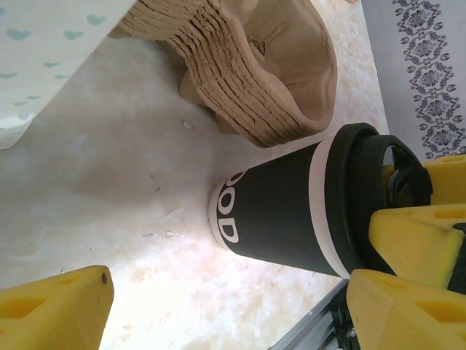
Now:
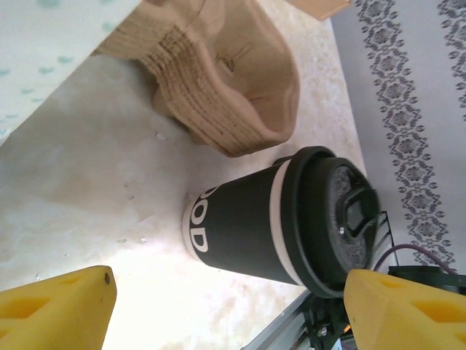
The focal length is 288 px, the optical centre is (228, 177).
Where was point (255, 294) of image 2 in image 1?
[283, 292]
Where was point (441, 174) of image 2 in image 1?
out of view
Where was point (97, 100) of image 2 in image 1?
[122, 86]
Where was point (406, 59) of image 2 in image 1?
[445, 43]
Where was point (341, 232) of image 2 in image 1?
moved
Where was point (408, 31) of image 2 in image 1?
[447, 13]
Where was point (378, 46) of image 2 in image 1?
[414, 29]
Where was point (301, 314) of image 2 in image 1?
[329, 313]
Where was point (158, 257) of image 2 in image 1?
[184, 253]
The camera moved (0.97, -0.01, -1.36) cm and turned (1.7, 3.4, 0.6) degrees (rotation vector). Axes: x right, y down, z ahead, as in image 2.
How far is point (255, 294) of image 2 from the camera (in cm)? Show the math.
In image 1: (283, 292)
Lens distortion: small
Without the rotation = (283, 292) rotated by (-1.7, -3.4, -0.6) degrees = (267, 300)
Disparity in x = 267 - 255 = 12 px
Pixels from centre = 267 - 228 = 39 px
Depth = (focal length * move right - pixels from centre * move ahead) / disparity = (288 * 0.97 - 39 * (-1.36)) / 12 = (279.36 - (-53.04)) / 12 = 332.4 / 12 = 27.7 cm
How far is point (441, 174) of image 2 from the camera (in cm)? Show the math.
In image 1: out of view, so can't triangulate
Estimated depth ≈ 56.1 cm
